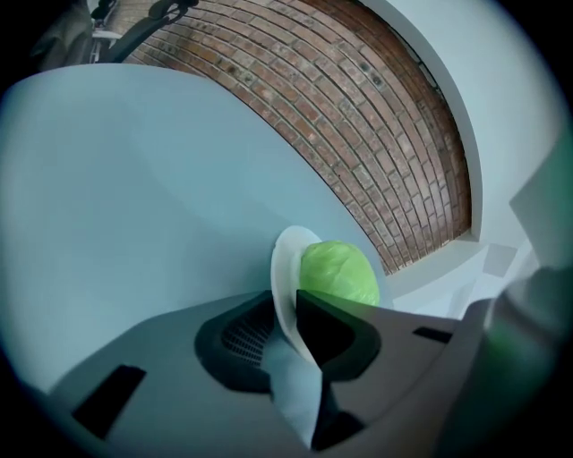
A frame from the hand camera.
Find the depth of the point at (222, 191).
A) 214 mm B) 136 mm C) 528 mm D) 336 mm
B)
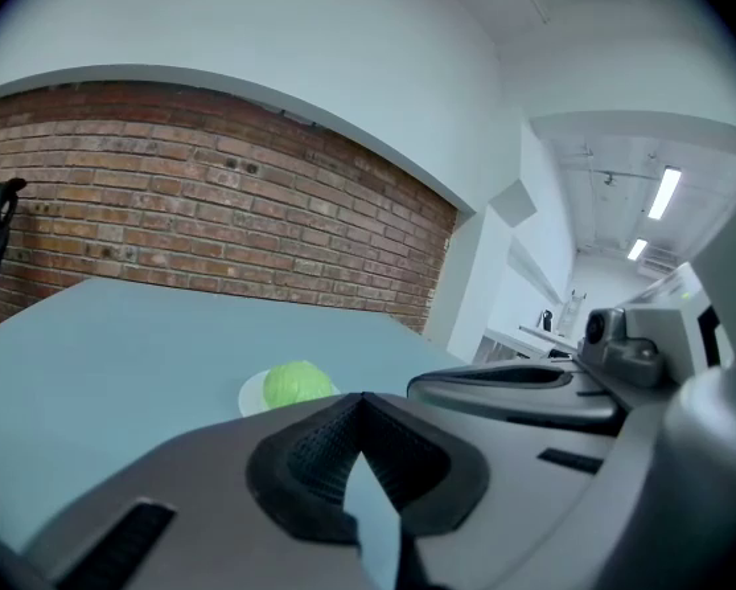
Find the depth of the vegetable at (295, 385).
A) 214 mm B) 326 mm C) 757 mm D) 497 mm
A)
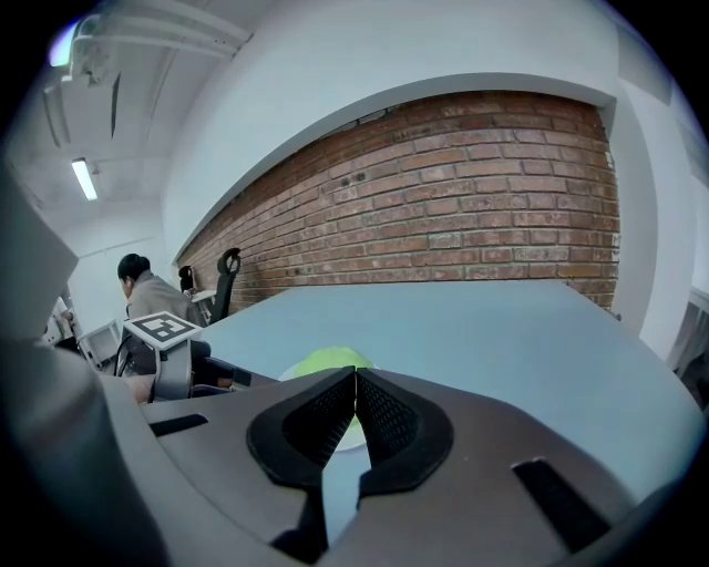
Find the depth of the point at (458, 241).
A) 304 mm B) 108 mm C) 182 mm D) 509 mm
D)
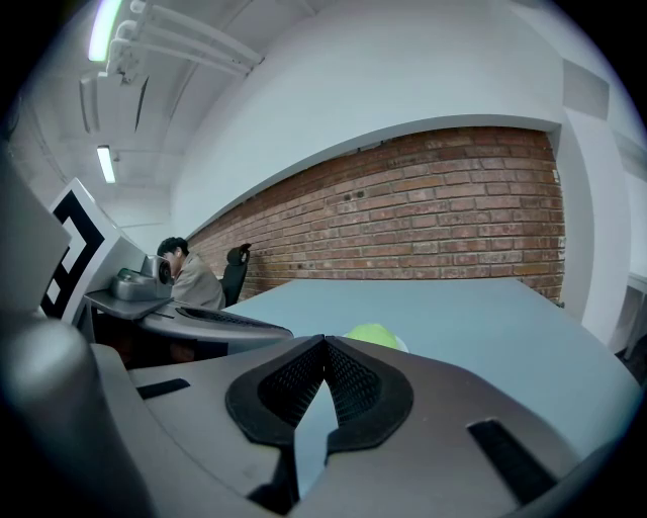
Find the depth of the point at (293, 229).
A) 965 mm B) 469 mm
A)
